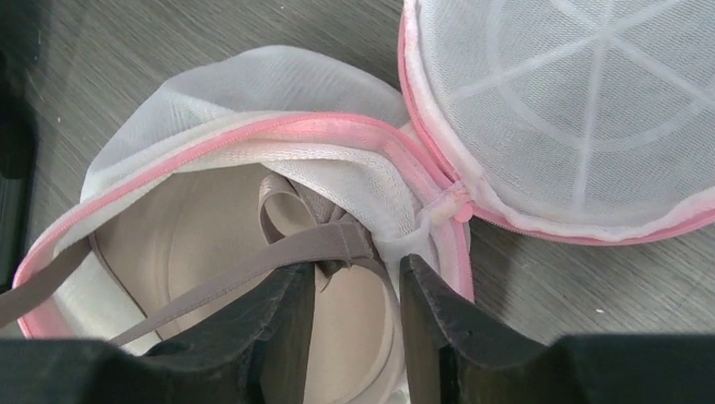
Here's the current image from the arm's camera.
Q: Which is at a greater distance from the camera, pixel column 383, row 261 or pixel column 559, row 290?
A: pixel column 559, row 290
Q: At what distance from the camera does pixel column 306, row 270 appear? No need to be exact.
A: around 12 cm
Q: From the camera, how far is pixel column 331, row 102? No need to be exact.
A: around 18 cm
